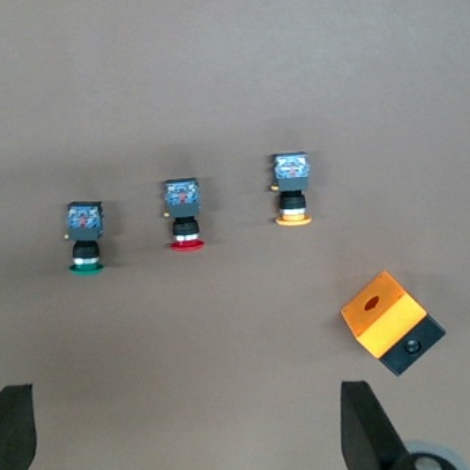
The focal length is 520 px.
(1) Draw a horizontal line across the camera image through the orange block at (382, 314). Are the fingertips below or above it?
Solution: Below
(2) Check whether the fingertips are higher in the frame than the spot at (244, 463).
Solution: Yes
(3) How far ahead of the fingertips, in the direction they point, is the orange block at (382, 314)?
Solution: 0.367 meters
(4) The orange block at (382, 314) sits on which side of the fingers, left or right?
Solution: Right
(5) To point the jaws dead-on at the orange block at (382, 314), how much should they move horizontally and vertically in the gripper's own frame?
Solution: Right: 0.181 meters, then down: 0.100 meters
